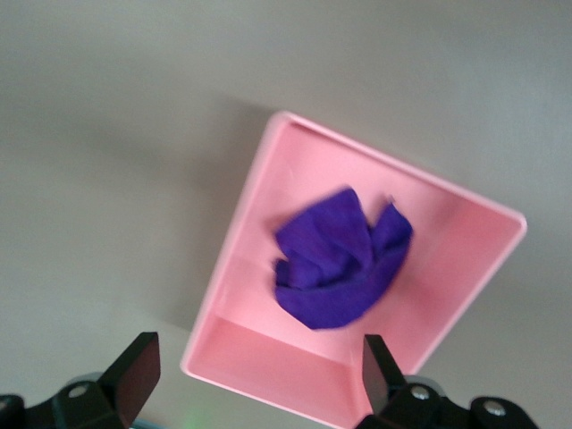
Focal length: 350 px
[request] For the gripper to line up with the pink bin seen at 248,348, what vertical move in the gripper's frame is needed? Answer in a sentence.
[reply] In the eye-in-hand camera, the up/down gap between the gripper's aim and the pink bin seen at 248,348 is 0.157 meters down.
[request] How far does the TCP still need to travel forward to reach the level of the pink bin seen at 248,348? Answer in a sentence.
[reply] To be level with the pink bin seen at 248,348, the gripper must still advance 0.294 meters.
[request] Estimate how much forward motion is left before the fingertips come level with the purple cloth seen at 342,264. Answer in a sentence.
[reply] The approach depth from the fingertips to the purple cloth seen at 342,264 is about 0.254 meters.
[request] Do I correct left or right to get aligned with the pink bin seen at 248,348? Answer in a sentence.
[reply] To bring the tool in line with the pink bin seen at 248,348, nudge it left.
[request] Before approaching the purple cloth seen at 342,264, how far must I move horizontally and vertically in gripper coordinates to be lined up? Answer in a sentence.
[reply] Aligning the claw with the purple cloth seen at 342,264 in the end effector's frame takes 0.079 meters right and 0.028 meters down.
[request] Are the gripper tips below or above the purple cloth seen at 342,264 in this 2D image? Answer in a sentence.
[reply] In the 2D image, the gripper tips are below the purple cloth seen at 342,264.
